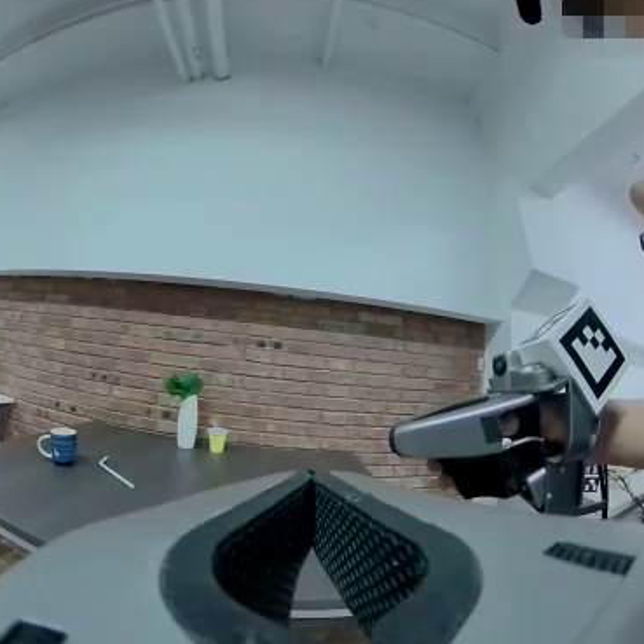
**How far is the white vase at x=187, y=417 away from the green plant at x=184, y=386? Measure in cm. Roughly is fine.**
12 cm

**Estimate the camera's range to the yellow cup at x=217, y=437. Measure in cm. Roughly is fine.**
95 cm

